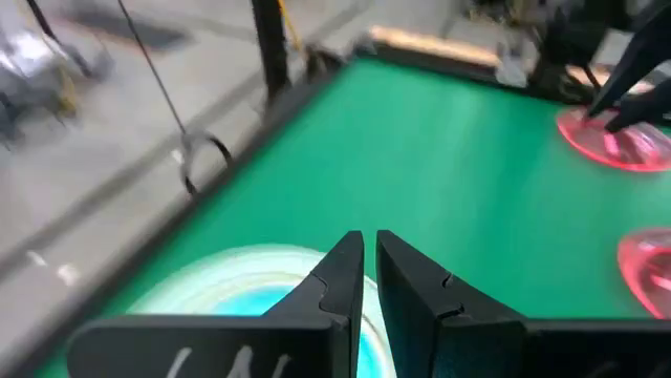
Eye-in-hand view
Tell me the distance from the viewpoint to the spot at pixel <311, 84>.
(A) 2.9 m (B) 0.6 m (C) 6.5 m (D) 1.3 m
B
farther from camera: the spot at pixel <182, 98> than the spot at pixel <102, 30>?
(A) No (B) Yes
A
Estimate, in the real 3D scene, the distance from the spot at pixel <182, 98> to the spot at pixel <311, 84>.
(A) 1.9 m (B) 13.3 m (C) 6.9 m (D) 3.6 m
A
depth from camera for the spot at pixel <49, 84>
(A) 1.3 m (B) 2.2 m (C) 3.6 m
B
